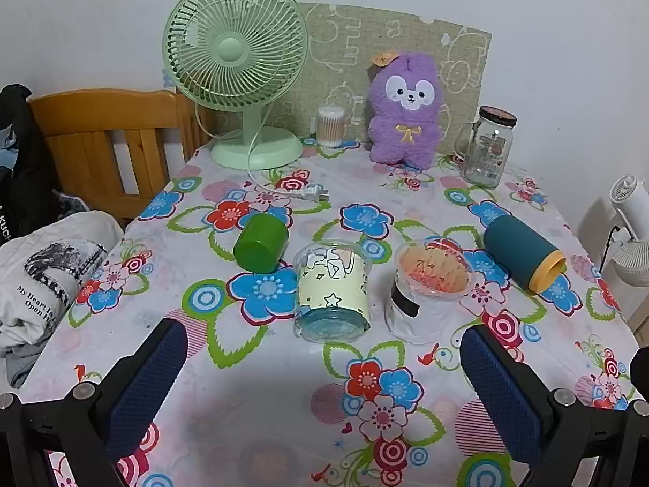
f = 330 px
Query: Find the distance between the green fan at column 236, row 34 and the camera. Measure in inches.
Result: Around 15.2 in.
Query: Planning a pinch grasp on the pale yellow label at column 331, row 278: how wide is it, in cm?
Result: Around 6.0 cm.
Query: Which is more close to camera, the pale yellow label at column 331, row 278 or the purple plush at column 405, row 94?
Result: The pale yellow label.
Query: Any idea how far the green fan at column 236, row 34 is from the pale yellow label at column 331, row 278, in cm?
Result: Around 35.3 cm.
